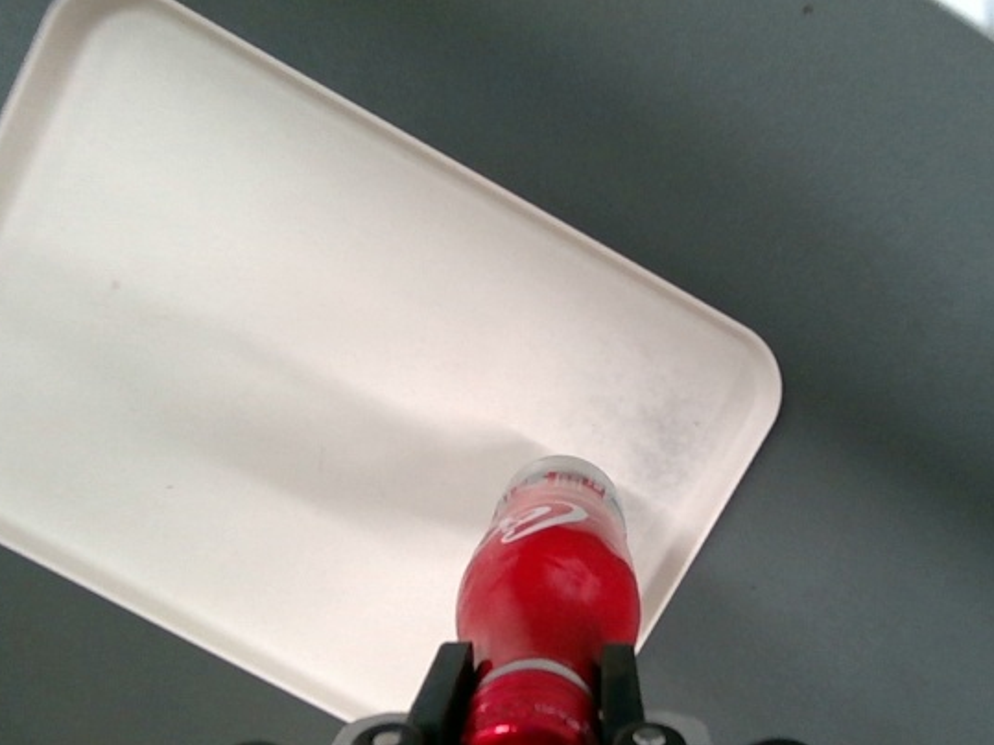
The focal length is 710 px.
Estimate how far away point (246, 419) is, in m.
0.349
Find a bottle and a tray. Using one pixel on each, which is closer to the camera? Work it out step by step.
Bottle: pixel (548, 587), depth: about 16.3 cm
Tray: pixel (277, 345), depth: about 34.6 cm
Depths: 16.3 < 34.6
Closer: bottle
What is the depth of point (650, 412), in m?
0.353
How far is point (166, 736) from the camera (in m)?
0.366
